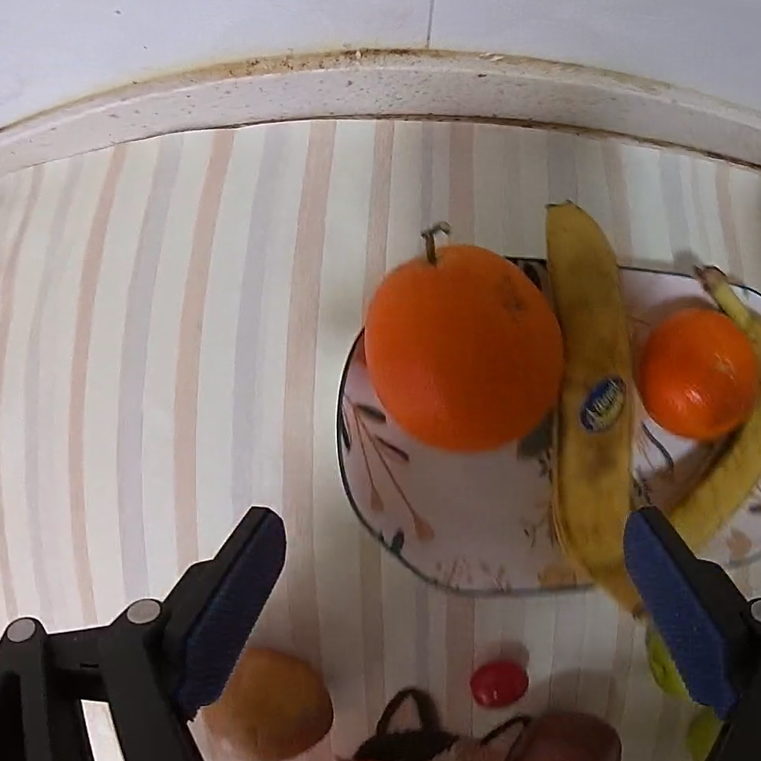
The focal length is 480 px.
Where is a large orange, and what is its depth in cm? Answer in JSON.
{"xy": [463, 342], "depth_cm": 16.0}
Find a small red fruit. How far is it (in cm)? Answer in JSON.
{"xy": [498, 683], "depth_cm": 20.7}
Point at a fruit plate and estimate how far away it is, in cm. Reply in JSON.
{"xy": [468, 523], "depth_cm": 22.6}
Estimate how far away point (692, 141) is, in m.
0.269
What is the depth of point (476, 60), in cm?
22.0
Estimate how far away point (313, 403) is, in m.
0.235
